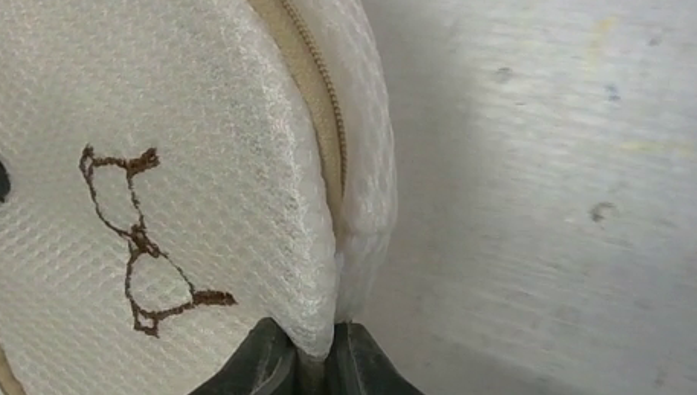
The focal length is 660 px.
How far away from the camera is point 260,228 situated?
13.8 cm

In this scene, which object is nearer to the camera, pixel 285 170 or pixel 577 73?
pixel 285 170

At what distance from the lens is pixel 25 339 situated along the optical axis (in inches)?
7.78

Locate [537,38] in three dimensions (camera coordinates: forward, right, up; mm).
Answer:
(185, 51, 43)

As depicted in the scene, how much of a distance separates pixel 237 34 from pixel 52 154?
0.081 m

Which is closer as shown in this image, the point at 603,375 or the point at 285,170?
the point at 285,170

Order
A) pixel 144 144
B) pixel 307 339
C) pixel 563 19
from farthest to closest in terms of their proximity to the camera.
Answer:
pixel 563 19, pixel 144 144, pixel 307 339

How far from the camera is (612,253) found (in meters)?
0.175

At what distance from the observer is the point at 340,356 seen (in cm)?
11.5

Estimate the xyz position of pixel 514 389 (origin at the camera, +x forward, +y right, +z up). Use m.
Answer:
(0.182, 0.046, -0.054)

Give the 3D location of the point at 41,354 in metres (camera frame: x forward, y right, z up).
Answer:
(0.194, -0.093, -0.048)

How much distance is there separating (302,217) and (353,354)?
29 mm

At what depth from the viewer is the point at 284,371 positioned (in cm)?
11.0

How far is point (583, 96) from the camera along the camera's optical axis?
7.07 inches

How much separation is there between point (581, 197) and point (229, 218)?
94 mm

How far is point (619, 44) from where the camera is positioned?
0.177m

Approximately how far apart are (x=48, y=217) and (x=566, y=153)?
14.8cm

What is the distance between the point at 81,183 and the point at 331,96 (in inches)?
3.30

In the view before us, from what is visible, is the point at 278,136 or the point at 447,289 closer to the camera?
the point at 278,136

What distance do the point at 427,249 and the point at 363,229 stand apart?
6.0 cm

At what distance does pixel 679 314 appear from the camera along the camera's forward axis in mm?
168

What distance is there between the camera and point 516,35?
0.187 metres

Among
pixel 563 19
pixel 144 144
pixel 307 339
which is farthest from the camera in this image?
pixel 563 19
